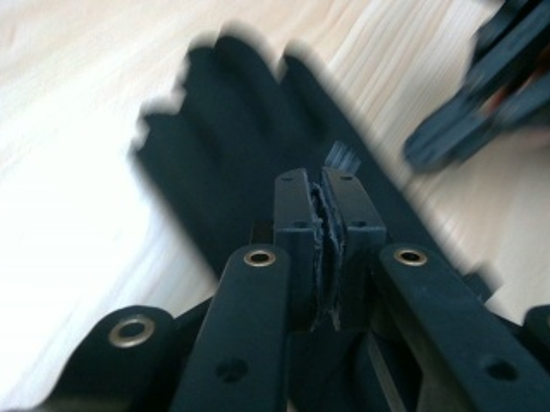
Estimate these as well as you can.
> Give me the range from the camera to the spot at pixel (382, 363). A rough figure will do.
0.07 meters
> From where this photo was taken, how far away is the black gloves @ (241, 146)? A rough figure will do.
0.18 meters
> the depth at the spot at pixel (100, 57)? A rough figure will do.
0.19 meters
